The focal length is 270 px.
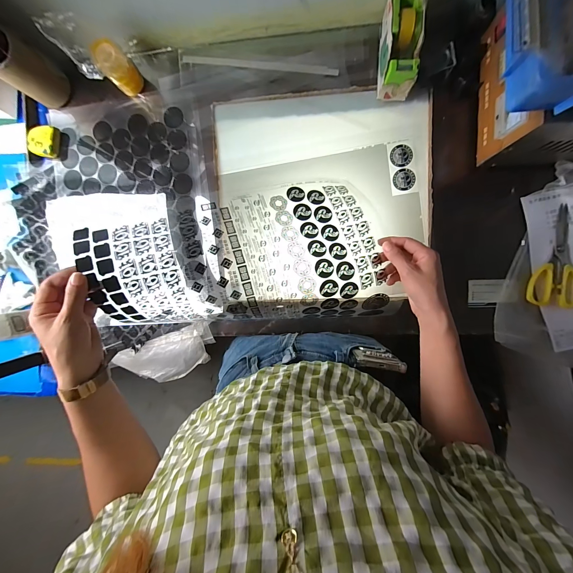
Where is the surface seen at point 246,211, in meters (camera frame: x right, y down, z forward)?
(-0.057, -0.106, 0.380)

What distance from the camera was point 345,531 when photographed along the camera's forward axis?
0.534 ft

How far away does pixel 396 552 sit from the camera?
5.95 inches

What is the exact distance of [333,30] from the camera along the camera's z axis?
1.681 feet

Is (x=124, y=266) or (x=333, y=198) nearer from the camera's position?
(x=124, y=266)

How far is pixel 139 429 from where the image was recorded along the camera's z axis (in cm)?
34.6

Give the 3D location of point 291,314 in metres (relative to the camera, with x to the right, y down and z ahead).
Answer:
(0.007, 0.043, 0.410)

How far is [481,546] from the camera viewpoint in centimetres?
16.0

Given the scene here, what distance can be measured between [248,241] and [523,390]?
3.167 feet

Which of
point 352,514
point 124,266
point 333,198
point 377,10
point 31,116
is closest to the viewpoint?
point 352,514

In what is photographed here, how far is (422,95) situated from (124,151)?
614 mm

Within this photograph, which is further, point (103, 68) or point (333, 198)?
point (103, 68)

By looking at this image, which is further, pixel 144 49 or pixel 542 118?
pixel 144 49

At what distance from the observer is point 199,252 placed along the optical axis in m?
0.349

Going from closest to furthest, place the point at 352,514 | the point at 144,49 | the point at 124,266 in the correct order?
the point at 352,514 < the point at 124,266 < the point at 144,49

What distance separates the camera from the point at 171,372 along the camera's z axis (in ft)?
1.973

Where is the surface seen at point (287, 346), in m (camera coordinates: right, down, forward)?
(0.001, 0.098, 0.440)

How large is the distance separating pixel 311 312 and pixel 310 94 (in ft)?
1.434

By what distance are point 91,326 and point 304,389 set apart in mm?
271

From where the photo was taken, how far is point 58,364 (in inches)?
11.67

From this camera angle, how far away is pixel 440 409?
1.137 feet

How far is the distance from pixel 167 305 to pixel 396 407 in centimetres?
31.4
